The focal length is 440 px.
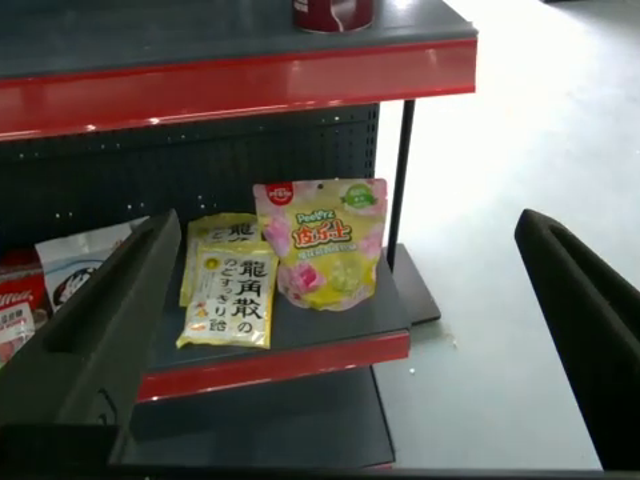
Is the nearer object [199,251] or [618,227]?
[199,251]

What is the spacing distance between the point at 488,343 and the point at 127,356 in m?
1.266

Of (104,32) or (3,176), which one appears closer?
(104,32)

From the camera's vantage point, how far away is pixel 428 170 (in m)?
1.725

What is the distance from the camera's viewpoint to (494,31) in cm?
251.5

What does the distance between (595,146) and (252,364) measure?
1835 mm

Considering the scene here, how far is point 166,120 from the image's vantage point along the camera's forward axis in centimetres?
31.8

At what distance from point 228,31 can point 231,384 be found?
473mm

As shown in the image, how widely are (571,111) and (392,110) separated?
2.674 ft

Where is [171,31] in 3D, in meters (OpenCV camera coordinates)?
(-0.121, -0.169, 0.353)

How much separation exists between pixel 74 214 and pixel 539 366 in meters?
1.163

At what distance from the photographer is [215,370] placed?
618 mm

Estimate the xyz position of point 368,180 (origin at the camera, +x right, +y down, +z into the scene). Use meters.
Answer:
(0.062, -0.075, 0.559)

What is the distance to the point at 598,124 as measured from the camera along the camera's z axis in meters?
1.944

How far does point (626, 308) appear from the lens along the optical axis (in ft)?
0.304

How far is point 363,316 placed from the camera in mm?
669

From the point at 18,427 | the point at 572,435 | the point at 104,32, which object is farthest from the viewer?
the point at 572,435

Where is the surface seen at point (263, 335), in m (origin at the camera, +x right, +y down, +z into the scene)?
(-0.081, 0.137, 0.626)

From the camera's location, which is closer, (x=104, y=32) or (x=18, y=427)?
(x=18, y=427)

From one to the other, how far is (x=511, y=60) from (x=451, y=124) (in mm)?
715

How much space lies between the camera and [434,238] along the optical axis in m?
1.488

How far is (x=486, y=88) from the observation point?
2.117m

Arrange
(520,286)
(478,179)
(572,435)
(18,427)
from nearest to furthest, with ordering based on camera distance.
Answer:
(18,427) < (572,435) < (520,286) < (478,179)
